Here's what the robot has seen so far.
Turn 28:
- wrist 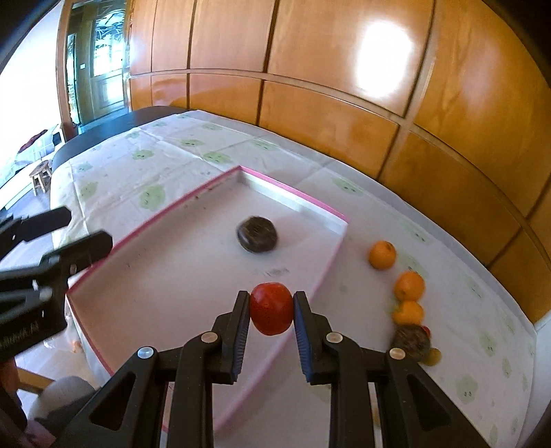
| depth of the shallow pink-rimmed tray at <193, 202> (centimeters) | 26.9 |
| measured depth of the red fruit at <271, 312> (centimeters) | 10.3 |
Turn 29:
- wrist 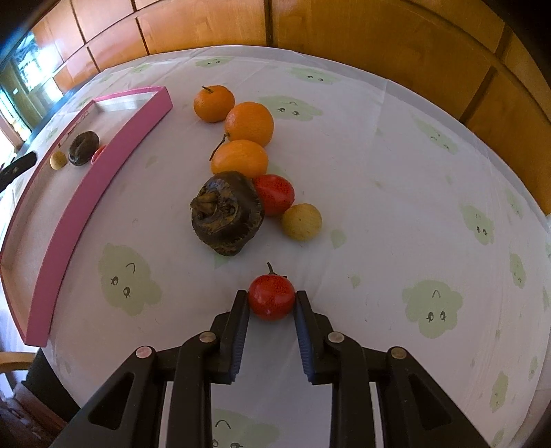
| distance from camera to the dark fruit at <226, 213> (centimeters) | 11.3 |
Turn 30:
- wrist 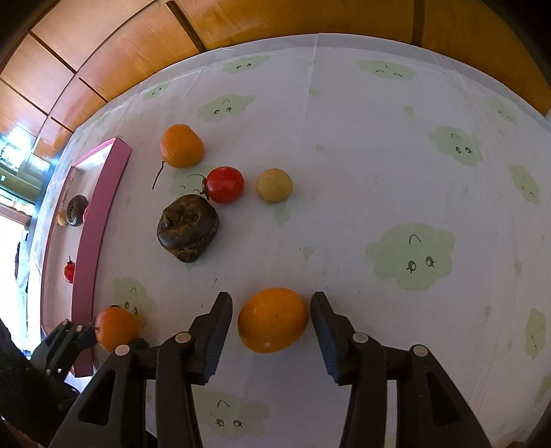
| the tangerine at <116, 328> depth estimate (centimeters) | 11.7 |
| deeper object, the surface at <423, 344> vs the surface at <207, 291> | surface at <207, 291> |
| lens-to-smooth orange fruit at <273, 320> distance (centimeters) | 9.5 |
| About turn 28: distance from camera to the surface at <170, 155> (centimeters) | 38.7 |
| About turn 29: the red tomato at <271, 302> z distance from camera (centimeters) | 10.7 |
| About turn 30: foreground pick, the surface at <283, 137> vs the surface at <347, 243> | surface at <347, 243> |
